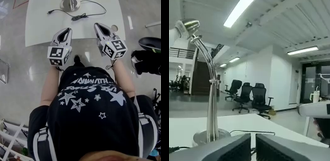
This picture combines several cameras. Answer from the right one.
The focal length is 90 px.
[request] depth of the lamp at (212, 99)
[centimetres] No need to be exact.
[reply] 32 cm
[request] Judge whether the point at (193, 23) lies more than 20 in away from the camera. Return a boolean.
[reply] false
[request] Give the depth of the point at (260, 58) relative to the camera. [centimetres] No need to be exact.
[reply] 415 cm
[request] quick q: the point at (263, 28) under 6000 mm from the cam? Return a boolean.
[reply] true
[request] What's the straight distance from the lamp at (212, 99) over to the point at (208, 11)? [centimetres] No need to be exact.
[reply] 277 cm
